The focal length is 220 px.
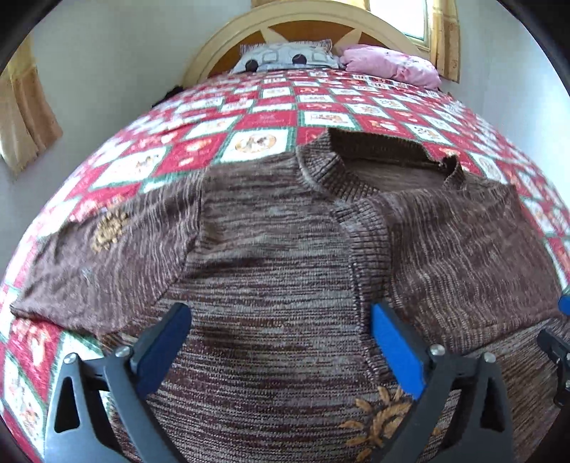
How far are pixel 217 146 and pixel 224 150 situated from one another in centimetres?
2.1

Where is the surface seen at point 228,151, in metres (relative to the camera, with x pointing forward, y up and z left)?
(0.224, 0.101, 0.055)

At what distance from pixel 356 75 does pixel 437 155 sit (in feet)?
2.413

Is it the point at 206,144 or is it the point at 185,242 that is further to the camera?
the point at 206,144

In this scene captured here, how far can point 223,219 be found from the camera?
14.5cm

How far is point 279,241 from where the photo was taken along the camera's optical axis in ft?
0.432

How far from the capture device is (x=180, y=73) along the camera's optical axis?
1046 millimetres

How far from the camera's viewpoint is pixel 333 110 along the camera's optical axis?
30.9cm

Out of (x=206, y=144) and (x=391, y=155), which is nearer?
(x=391, y=155)

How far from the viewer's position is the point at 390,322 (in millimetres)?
82

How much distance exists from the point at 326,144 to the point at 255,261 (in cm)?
11.4

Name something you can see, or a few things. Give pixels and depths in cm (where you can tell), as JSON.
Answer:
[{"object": "brown knitted sweater", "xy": [285, 256], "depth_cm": 12.6}, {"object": "grey pillow", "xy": [288, 57], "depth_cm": 80.4}, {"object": "pink pillow", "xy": [392, 66]}]

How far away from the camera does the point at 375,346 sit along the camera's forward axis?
0.091 metres

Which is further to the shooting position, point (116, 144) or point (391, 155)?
point (116, 144)

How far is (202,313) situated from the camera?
0.358ft

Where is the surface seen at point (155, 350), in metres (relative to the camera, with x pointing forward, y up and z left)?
(0.068, -0.042, 0.048)

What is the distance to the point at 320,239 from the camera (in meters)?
0.131

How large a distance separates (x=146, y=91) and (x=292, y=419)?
1898 mm
